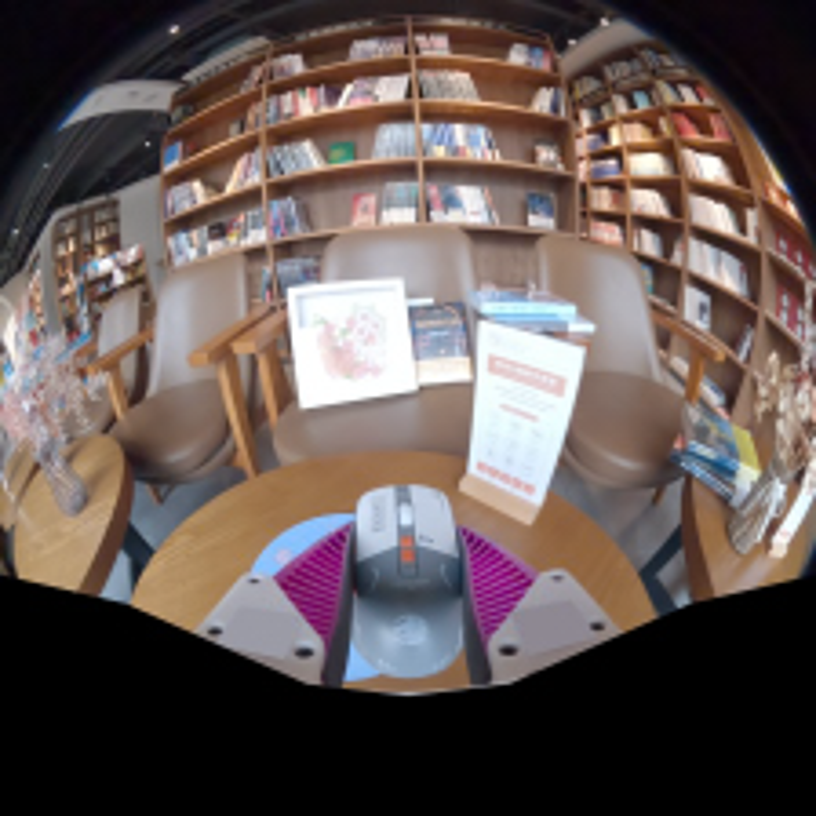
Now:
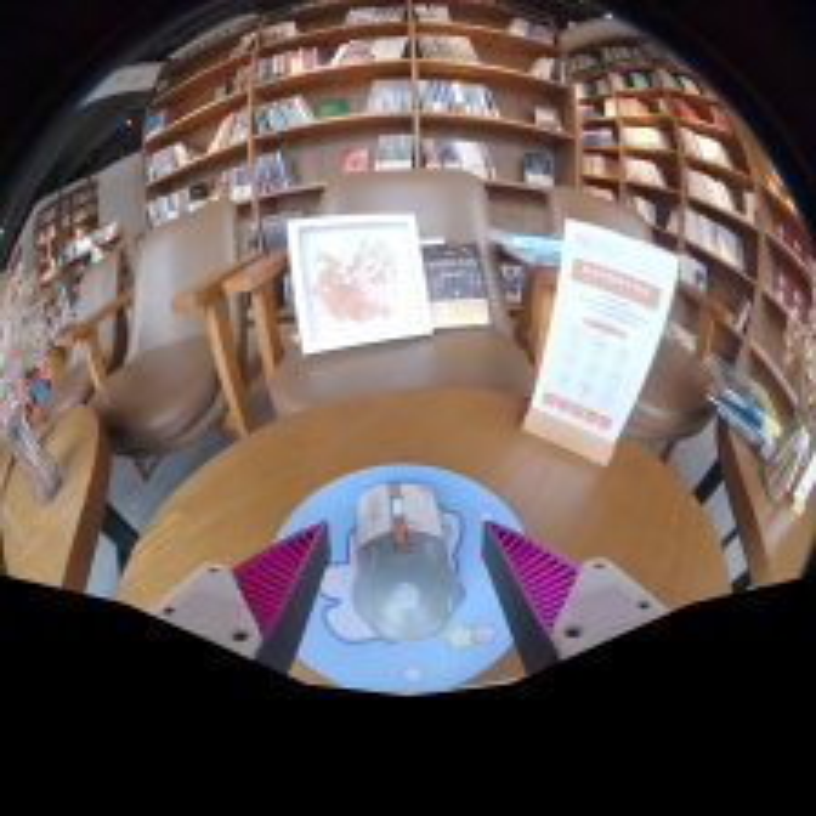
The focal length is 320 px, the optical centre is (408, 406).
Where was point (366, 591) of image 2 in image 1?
hidden
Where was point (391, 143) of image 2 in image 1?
[397, 190]
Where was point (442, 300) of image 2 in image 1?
[428, 358]
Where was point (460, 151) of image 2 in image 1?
[464, 196]
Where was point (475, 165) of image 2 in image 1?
[478, 211]
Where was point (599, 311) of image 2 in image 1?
[512, 398]
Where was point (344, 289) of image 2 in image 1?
[337, 351]
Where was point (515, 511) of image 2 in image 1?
hidden
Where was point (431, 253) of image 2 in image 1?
[419, 313]
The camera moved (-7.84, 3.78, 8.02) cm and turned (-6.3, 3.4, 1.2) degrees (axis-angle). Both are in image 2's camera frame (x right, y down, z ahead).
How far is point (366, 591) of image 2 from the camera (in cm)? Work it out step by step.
Match in image 1: hidden, so can't triangulate
Depth by eye ≈ 16.3 cm
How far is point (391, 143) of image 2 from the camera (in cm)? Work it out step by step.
Match in image 1: (397, 190)
Lens distortion: too large to triangulate
Depth by eye ≈ 117.9 cm
